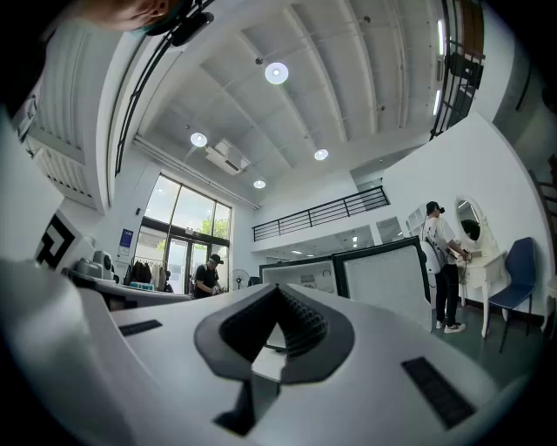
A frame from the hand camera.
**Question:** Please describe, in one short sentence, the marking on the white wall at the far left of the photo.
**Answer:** The wall bears a bold, black, angular geometric marking.

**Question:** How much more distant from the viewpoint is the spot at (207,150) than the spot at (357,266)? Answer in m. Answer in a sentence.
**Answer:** Behind the spot at (357,266), at a greater camera distance, sits the spot at (207,150), by 3.30 metres.

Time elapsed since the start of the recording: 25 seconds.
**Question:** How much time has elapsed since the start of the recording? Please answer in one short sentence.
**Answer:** The elapsed time is 25 seconds.

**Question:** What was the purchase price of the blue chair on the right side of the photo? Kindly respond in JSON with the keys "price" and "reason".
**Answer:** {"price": null, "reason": "The price of the chair cannot be determined from the photo."}

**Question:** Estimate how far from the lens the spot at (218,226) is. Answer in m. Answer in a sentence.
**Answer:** The spot at (218,226) has a depth from the camera of 4.76 metres.

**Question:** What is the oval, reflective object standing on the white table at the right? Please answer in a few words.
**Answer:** A vanity mirror.

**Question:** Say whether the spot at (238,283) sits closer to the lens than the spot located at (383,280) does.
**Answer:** no

